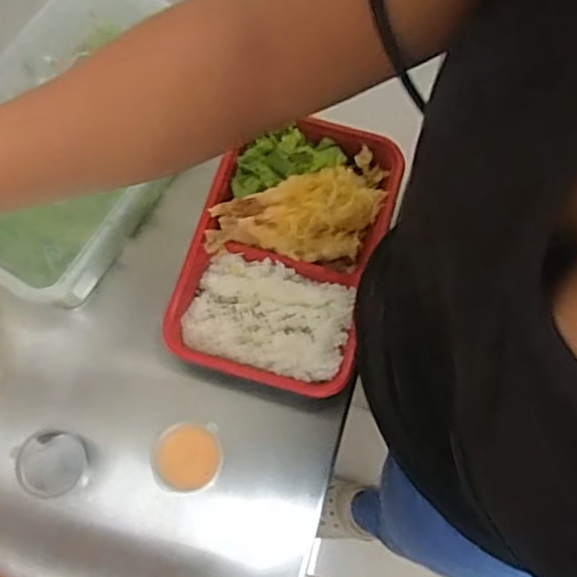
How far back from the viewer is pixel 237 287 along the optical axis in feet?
1.643

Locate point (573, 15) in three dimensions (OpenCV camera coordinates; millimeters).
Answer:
(120, -116, 287)

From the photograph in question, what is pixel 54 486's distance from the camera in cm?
59.9

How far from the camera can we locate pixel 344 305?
0.499 metres

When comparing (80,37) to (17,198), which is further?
(80,37)

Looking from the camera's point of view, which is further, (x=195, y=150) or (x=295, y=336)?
(x=295, y=336)

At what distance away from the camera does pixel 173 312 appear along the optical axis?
505 millimetres

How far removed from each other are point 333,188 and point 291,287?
0.092 metres

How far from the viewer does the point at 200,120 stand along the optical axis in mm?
357

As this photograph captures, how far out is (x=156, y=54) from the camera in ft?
1.103

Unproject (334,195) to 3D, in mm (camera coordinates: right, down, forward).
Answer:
(35, -74, 532)

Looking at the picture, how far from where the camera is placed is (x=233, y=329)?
0.495m

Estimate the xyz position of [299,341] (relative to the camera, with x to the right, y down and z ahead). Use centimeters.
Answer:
(0.7, 3.8, 49.3)

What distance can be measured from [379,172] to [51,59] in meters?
0.281

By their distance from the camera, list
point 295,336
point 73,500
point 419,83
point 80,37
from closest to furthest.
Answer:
point 419,83 < point 295,336 < point 80,37 < point 73,500

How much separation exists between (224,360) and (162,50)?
23.9cm

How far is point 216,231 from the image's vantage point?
526mm

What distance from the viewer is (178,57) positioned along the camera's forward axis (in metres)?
0.337

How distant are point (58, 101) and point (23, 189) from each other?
0.160ft

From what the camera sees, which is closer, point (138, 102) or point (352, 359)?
point (138, 102)

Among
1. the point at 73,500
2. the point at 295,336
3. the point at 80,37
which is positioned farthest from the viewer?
the point at 73,500

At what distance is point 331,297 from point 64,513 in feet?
1.016
